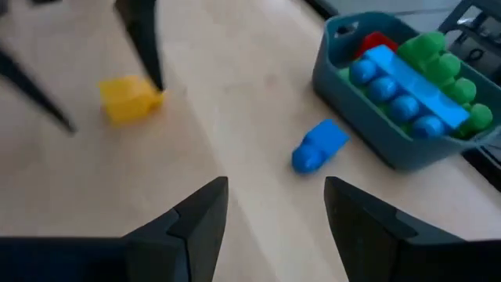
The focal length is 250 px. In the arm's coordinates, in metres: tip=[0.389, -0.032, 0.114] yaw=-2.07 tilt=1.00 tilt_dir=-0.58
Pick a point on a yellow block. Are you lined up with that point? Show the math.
Yellow block: at (131, 97)
Where the gripper would land if lowered vertically: (244, 254)
Gap right in the picture ≈ -0.118 m
Gap up in the picture ≈ 0.131 m
Picture right, in the arm's axes = (cos(yaw), sin(yaw)) = (cos(-2.07), sin(-2.07)) = (-0.479, -0.878)
Picture up, in the arm's axes = (-sin(yaw), cos(yaw)) = (0.878, -0.479)
Move = gap right · picture right + gap up · picture up = -0.118 · (-0.479, -0.878) + 0.131 · (0.878, -0.479) = (0.172, 0.041) m
Target = tip + move = (0.389, -0.032) + (0.172, 0.041) = (0.561, 0.009) m
Length of the move = √(0.172² + 0.041²) = 0.177 m
Lined up (within 0.02 m)? 0.177 ≥ 0.02, so no
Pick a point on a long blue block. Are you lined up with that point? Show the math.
Long blue block: at (416, 85)
Where the gripper would land if lowered vertically: (244, 254)
Gap right in the picture ≈ 0.183 m
Gap up in the picture ≈ 0.169 m
Picture right, in the arm's axes = (cos(yaw), sin(yaw)) = (cos(-2.07), sin(-2.07)) = (-0.479, -0.878)
Picture up, in the arm's axes = (-sin(yaw), cos(yaw)) = (0.878, -0.479)
Move = gap right · picture right + gap up · picture up = 0.183 · (-0.479, -0.878) + 0.169 · (0.878, -0.479) = (0.061, -0.242) m
Target = tip + move = (0.389, -0.032) + (0.061, -0.242) = (0.450, -0.274) m
Length of the move = √(0.061² + (-0.242)²) = 0.250 m
Lined up (within 0.02 m)? 0.250 ≥ 0.02, so no
